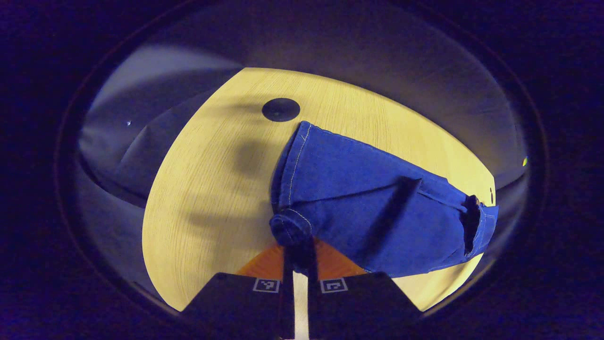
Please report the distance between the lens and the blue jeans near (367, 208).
6.5 in, roughly.
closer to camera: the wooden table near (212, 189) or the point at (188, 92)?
The wooden table near (212, 189) is the nearer one.
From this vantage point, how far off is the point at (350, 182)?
Maybe 6.8 in.
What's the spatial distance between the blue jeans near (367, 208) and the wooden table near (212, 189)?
Best guess: 7.2 in.
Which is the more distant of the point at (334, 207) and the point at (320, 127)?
The point at (320, 127) lies farther out.
